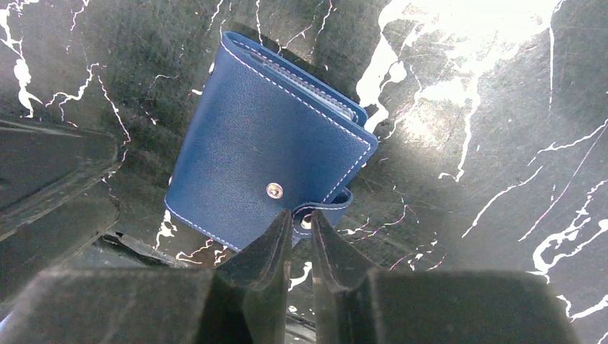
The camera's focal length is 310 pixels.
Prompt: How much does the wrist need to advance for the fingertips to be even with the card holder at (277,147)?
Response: ~1.8 centimeters.

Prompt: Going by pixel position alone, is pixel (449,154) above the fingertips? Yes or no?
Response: Yes.

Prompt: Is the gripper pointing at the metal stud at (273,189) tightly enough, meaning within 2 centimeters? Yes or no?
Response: Yes.

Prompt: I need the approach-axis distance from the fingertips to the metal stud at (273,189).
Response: ~1.1 centimeters.

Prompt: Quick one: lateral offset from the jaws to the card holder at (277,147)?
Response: 0.4 centimeters to the left.

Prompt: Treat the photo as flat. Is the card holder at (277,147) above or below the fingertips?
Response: Above.

